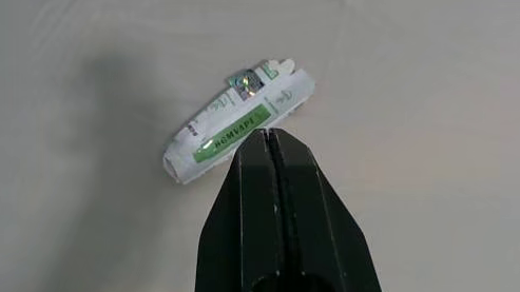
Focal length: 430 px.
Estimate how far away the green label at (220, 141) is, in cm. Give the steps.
Actual size ≈ 6.5 cm
Edges: (195, 160), (266, 109)
Apparent size = √((266 − 195)² + (160 − 109)²) = 87 px
Distance from the camera = focal length × actual size / apparent size = 430 × 6.5 / 87 = 32.1 cm
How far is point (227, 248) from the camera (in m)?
0.070
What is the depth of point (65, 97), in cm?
36.0
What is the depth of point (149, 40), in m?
0.374
